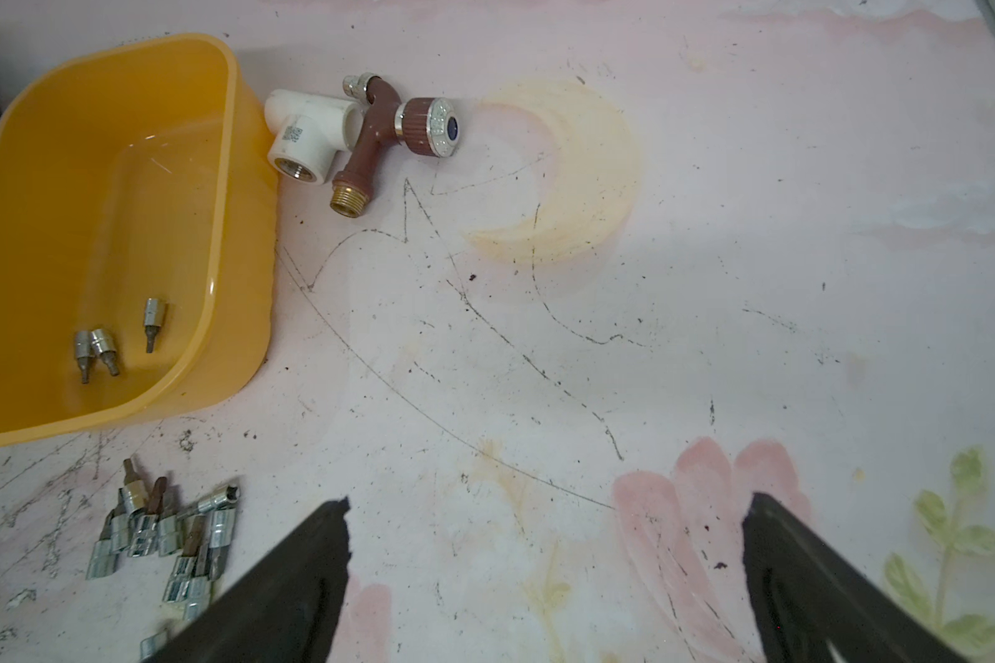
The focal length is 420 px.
Input: After exchanging the two side halves of this picture, would the right half contain the part of the shallow yellow plastic storage box near (124, 206)?
Output: yes
Input: Splitting the photo down the middle, which half would be wrong to throw away if the part of the shallow yellow plastic storage box near (124, 206) is needed, right or left?
Output: left
